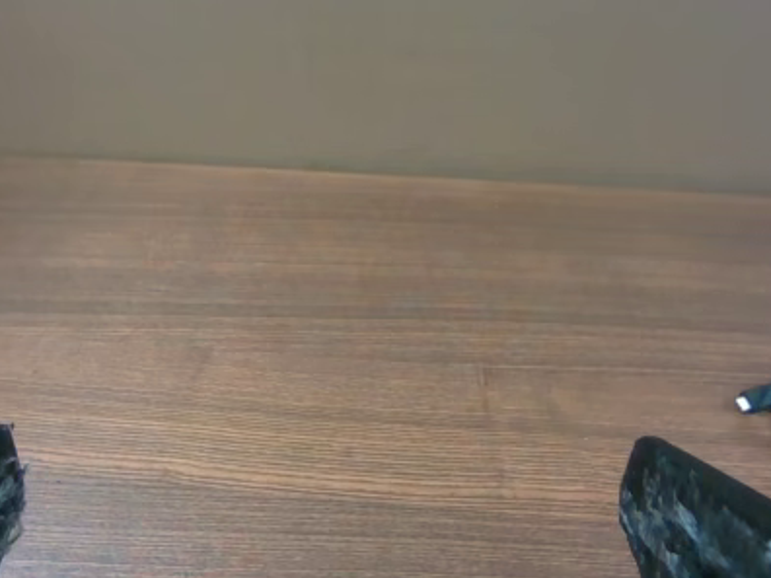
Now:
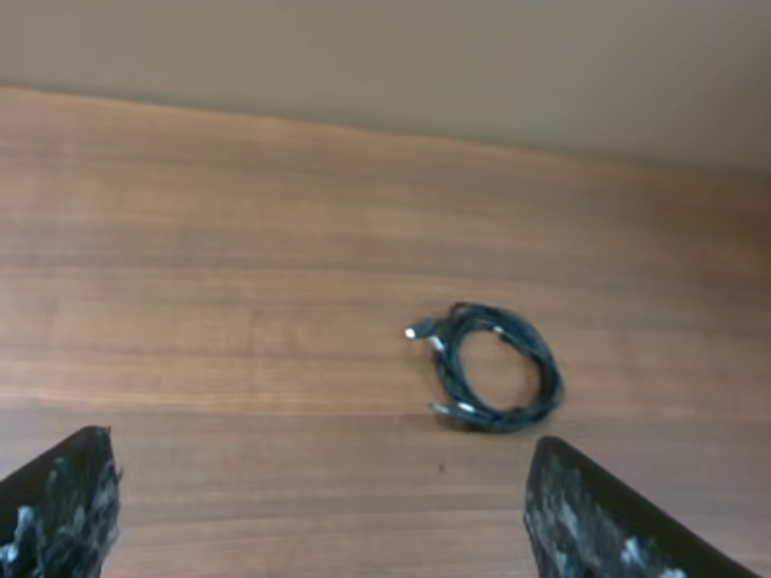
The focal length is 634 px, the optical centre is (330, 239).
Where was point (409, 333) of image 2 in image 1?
[742, 404]
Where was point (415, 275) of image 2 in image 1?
[717, 331]
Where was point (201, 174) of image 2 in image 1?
[390, 227]
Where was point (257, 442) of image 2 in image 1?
[525, 560]
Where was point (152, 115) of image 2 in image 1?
[328, 179]
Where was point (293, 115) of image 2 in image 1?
[493, 177]
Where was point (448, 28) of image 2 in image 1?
[687, 39]
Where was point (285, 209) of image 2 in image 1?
[503, 259]
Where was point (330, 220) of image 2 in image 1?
[568, 271]
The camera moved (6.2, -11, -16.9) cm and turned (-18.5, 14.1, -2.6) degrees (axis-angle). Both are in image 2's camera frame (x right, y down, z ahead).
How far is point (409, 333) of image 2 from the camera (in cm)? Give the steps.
Match in image 1: (742, 404)
Lens distortion: small
Without the rotation = (742, 404) rotated by (18.5, -14.1, 2.6) degrees = (536, 201)
Disparity in y = 201 − 333 = -132 px
Pixels from centre = 201 − 239 = -38 px
Depth = (focal length × move down − pixels from centre × move ahead) ÷ disparity = (634 × (-11) − (-38) × (-16.9)) ÷ (-132) = (-6974 − 642.2) ÷ (-132) = -7616.2 ÷ (-132) = 57.7 cm
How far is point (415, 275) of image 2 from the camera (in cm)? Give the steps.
Match in image 1: (717, 331)
Lens distortion: small
Without the rotation = (717, 331) rotated by (18.5, -14.1, 2.6) degrees = (528, 137)
Disparity in y = 137 − 275 = -138 px
Pixels from centre = 137 − 239 = -102 px
Depth = (focal length × move down − pixels from centre × move ahead) ÷ disparity = (634 × (-11) − (-102) × (-16.9)) ÷ (-138) = (-6974 − 1723.8) ÷ (-138) = -8697.8 ÷ (-138) = 63.0 cm
